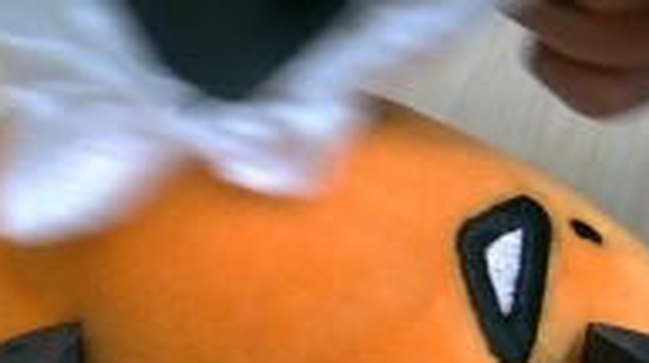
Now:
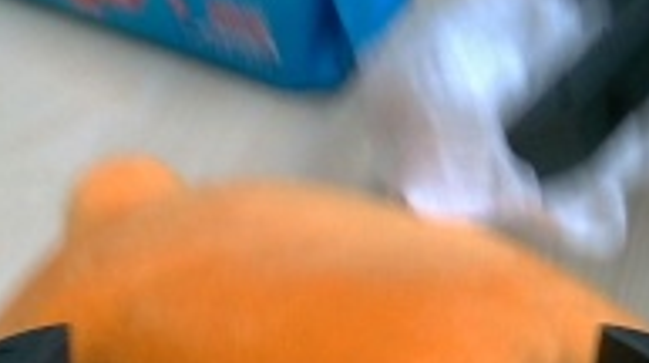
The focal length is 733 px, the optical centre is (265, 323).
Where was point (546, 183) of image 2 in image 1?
moved
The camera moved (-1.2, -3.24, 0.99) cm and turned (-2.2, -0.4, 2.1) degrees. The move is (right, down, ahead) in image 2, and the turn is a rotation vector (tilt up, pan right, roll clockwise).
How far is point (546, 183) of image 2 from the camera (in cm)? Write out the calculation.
In image 1: it moved, so can't triangulate
Depth ≈ 14.3 cm
